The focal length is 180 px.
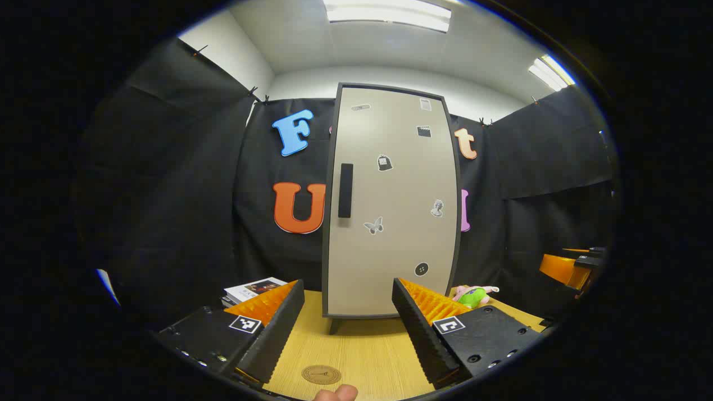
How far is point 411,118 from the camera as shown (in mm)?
475

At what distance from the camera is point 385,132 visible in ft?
1.526

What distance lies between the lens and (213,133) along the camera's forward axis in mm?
656

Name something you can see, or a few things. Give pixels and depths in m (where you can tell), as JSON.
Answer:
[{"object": "wooden table", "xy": [355, 352]}, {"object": "dark vertical handle", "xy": [346, 190], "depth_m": 0.432}, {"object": "round brown coaster", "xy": [321, 374]}, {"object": "tall beige cabinet", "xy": [391, 206], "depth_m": 0.443}]

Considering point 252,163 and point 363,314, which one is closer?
point 363,314

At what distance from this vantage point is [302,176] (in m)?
0.921

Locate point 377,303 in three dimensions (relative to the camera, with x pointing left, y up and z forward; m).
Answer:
(-0.060, -0.319, 0.415)

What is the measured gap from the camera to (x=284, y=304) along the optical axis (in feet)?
0.330

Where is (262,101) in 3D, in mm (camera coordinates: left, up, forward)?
(676, 816, 980)

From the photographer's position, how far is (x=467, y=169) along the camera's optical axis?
99.7 cm

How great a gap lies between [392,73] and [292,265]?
217.1 centimetres

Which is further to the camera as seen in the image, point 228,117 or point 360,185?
point 228,117

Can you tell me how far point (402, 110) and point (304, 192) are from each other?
648mm

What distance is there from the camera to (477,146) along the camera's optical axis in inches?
40.23

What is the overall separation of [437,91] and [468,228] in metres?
1.570

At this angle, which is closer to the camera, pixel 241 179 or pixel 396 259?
pixel 396 259

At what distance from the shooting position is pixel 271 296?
0.109 m

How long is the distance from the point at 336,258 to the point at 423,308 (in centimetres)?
35.2
